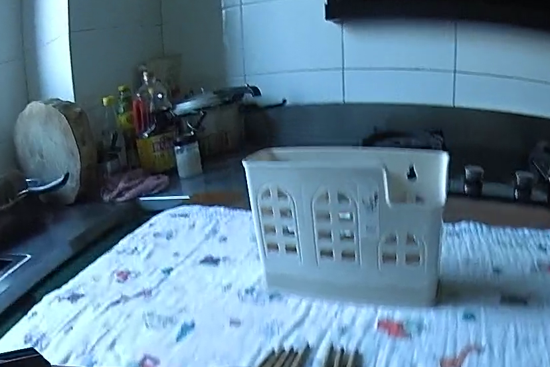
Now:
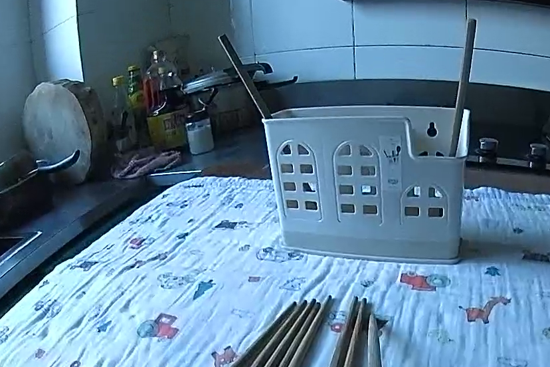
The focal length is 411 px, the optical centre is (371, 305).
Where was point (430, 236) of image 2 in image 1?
[407, 282]
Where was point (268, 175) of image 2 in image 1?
[250, 213]
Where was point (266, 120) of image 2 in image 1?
[247, 163]
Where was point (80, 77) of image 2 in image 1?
[70, 96]
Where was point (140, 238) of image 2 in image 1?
[126, 271]
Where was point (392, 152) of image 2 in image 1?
[370, 200]
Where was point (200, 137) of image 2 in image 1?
[188, 161]
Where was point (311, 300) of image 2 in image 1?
[289, 347]
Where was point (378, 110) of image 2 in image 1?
[358, 153]
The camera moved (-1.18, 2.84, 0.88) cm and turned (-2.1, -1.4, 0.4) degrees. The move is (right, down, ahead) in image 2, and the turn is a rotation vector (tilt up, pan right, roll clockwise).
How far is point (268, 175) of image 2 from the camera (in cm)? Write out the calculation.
In image 1: (250, 213)
Lens distortion: too large to triangulate
Depth ~ 66.6 cm
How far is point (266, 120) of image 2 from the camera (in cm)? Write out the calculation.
In image 1: (247, 163)
Lens distortion: too large to triangulate
Depth ~ 35.5 cm
